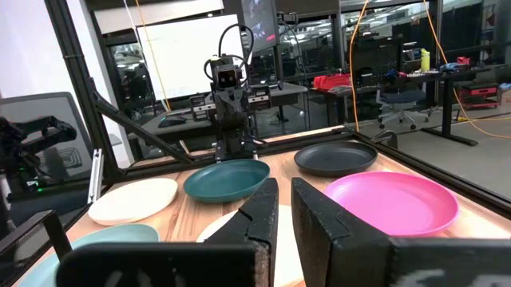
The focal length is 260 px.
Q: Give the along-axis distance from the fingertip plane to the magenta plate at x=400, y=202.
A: 28cm
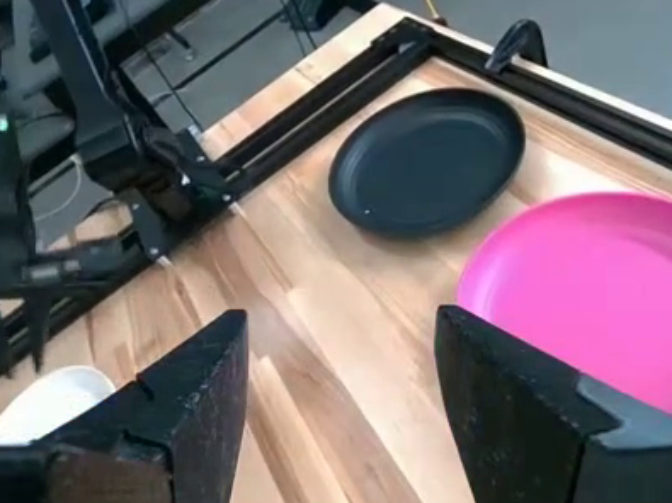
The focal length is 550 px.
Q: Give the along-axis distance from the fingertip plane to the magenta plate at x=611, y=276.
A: 28cm
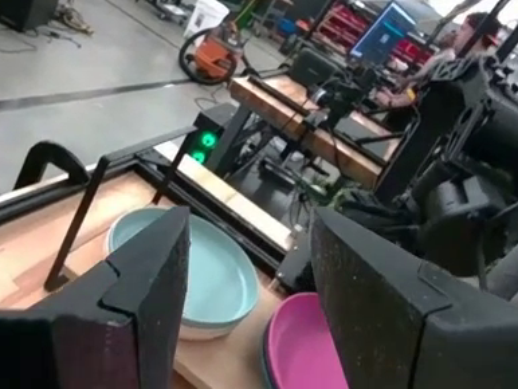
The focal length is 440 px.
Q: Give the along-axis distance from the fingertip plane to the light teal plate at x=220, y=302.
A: 31cm
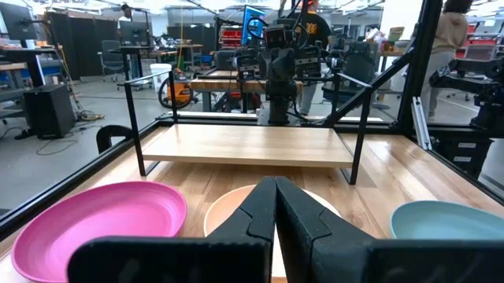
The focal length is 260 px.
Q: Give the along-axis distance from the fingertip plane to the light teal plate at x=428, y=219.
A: 22cm
